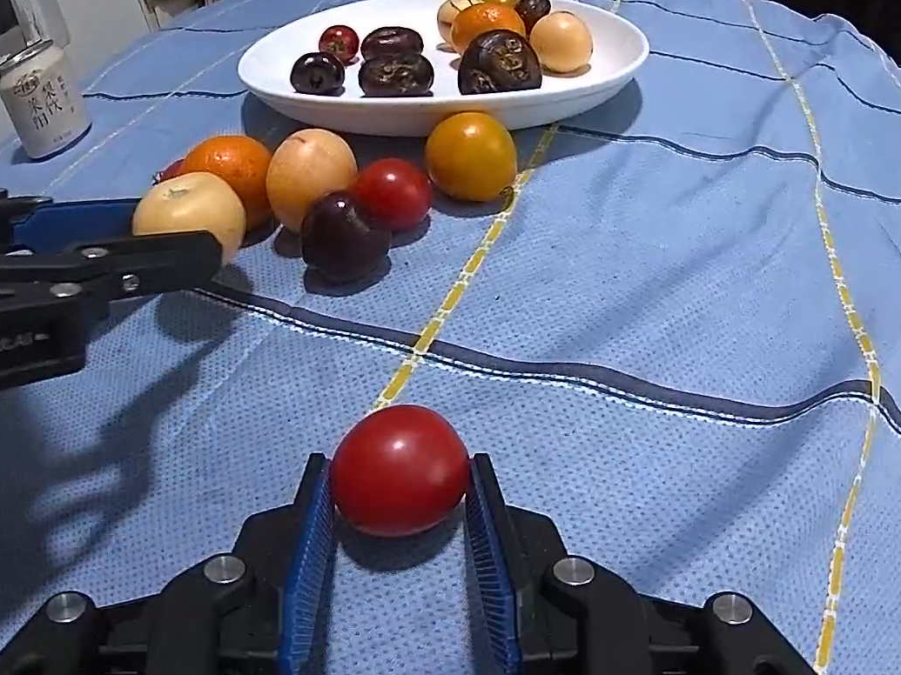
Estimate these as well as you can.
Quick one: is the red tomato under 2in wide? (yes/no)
yes

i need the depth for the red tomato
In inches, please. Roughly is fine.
4in

